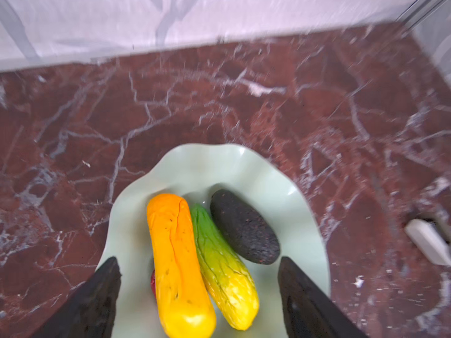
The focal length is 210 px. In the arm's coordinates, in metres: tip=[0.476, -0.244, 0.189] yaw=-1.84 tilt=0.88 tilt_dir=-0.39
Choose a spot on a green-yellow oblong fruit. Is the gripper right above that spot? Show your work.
Green-yellow oblong fruit: at (226, 276)
Where the gripper would land: (181, 259)
Gap right in the picture ≈ 0.049 m
Gap up in the picture ≈ -0.017 m
Picture right, in the arm's axes = (cos(yaw), sin(yaw)) = (cos(-1.84), sin(-1.84)) = (-0.266, -0.964)
Picture up, in the arm's axes = (-sin(yaw), cos(yaw)) = (0.964, -0.266)
Move = gap right × picture right + gap up × picture up = 0.049 × (-0.266, -0.964) + (-0.017) × (0.964, -0.266) = (-0.029, -0.043) m
Goal = tip + move = (0.476, -0.244) + (-0.029, -0.043) = (0.447, -0.287) m
Distance to move = √((-0.029)² + (-0.043)²) = 0.052 m
Lined up (within 0.02 m)? 0.052 ≥ 0.02, so no
